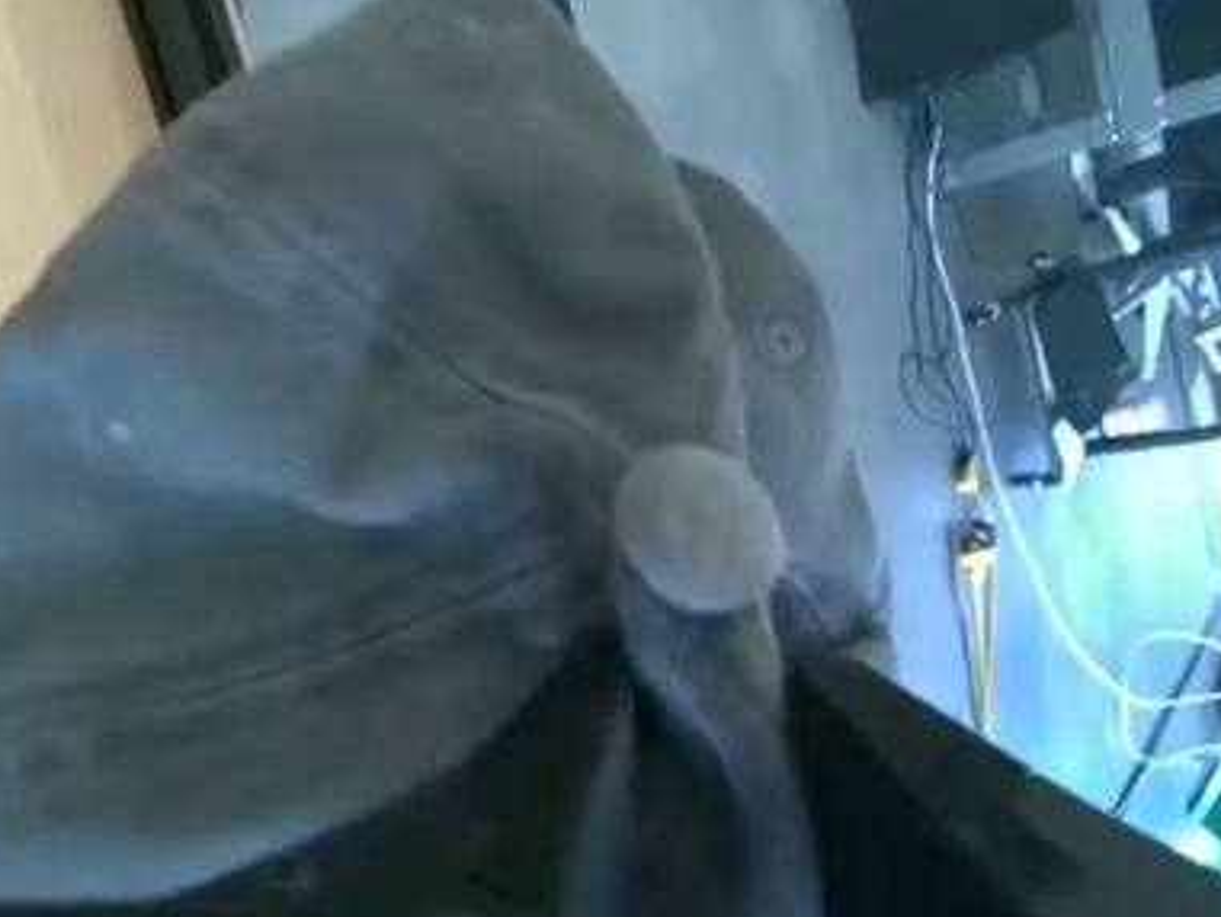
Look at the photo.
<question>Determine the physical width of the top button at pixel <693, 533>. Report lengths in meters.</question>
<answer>0.016 meters</answer>
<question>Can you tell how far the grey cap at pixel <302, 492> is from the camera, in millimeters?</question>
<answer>114 millimeters</answer>
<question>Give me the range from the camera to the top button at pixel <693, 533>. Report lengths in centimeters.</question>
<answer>9.6 centimeters</answer>
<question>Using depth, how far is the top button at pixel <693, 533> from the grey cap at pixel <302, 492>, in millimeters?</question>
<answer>45 millimeters</answer>
